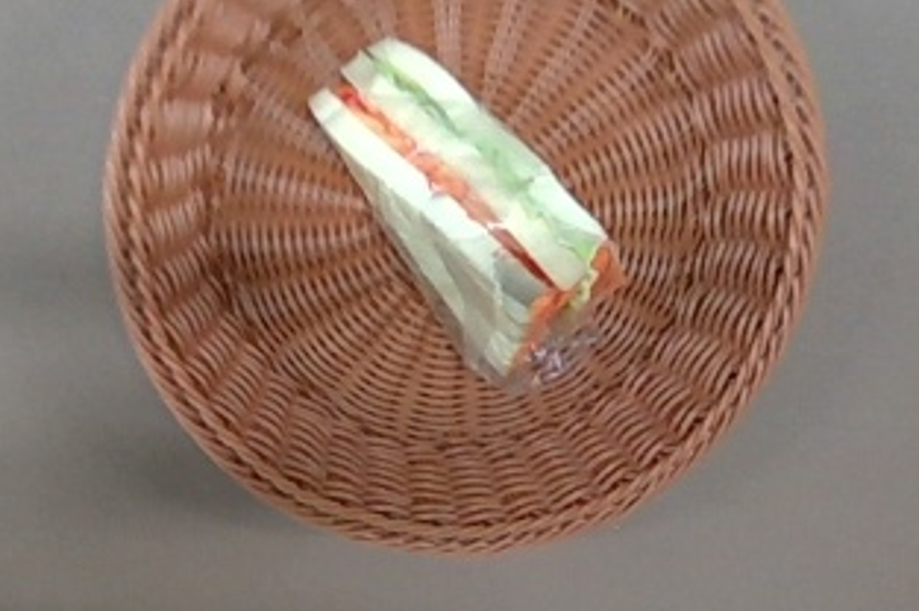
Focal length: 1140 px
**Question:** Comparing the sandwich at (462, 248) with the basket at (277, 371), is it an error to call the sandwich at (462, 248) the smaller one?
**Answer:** No

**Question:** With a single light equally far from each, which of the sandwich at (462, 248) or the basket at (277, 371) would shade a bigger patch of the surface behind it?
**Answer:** The basket

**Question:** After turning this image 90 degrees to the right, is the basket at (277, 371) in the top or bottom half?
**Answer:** Top

